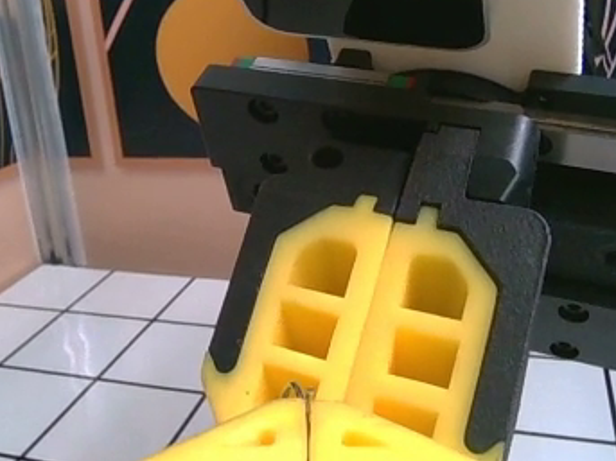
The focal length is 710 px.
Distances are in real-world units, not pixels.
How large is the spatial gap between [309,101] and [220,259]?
0.72 meters

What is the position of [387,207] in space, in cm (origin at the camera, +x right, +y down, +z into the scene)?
(1.4, -0.4, 12.7)

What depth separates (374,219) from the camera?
125 millimetres

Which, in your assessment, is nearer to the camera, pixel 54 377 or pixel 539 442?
pixel 539 442

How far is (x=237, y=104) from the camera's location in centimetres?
14.5

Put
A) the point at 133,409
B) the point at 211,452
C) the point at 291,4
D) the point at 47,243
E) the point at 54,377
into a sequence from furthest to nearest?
the point at 47,243 → the point at 54,377 → the point at 133,409 → the point at 291,4 → the point at 211,452

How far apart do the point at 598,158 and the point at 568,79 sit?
0.054ft

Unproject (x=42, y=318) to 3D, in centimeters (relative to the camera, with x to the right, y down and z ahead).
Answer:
(-26.2, 8.6, 70.4)

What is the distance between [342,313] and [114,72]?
0.75m

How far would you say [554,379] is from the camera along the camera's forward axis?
555 mm

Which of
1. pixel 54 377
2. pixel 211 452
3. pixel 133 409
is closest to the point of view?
pixel 211 452

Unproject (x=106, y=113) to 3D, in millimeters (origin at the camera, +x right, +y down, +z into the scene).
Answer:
(-236, -138, 824)

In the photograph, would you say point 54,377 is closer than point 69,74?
Yes

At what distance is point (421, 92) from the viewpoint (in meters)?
0.14

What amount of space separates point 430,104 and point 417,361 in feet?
0.16

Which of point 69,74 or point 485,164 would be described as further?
point 69,74

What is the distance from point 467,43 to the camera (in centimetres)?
11.3

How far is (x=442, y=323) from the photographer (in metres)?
0.12

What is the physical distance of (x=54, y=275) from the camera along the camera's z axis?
0.80 meters

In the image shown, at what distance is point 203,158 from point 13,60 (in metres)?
0.25

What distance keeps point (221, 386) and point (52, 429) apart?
0.47 metres

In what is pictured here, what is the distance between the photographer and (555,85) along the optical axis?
0.14 meters

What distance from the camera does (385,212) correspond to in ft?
0.41
